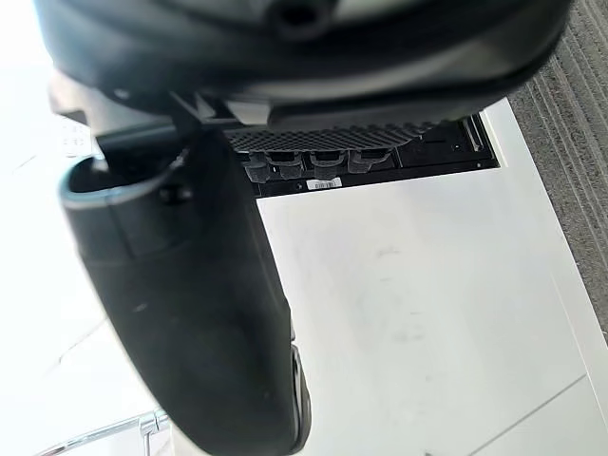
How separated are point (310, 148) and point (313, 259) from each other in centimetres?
29.8

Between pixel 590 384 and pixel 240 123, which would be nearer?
pixel 240 123

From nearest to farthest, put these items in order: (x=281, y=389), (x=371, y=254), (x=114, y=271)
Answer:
1. (x=114, y=271)
2. (x=281, y=389)
3. (x=371, y=254)

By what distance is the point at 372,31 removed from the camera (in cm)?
4.3

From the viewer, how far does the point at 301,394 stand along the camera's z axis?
89mm

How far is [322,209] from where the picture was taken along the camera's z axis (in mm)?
409

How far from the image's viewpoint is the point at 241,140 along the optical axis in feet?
0.246

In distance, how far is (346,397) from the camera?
0.341m

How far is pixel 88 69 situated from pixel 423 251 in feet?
1.524

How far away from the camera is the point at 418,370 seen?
15.31 inches

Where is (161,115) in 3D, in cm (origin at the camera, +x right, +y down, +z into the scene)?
(-2.7, -2.1, 5.2)

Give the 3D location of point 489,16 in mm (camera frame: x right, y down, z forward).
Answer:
(27, -32, 43)

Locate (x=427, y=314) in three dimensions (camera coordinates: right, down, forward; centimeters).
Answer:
(17.3, 12.5, 42.1)

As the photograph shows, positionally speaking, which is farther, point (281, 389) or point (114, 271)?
point (281, 389)

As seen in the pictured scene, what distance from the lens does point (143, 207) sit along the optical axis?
4.8 cm

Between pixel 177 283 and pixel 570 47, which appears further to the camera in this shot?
pixel 570 47

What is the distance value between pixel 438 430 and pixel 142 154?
468 mm

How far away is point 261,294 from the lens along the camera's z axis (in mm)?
68

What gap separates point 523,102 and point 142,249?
808mm

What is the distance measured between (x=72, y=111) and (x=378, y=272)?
1.296 feet

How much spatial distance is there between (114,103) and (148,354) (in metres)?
0.048

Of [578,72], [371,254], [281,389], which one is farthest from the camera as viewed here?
[578,72]

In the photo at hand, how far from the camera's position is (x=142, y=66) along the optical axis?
4.6 cm
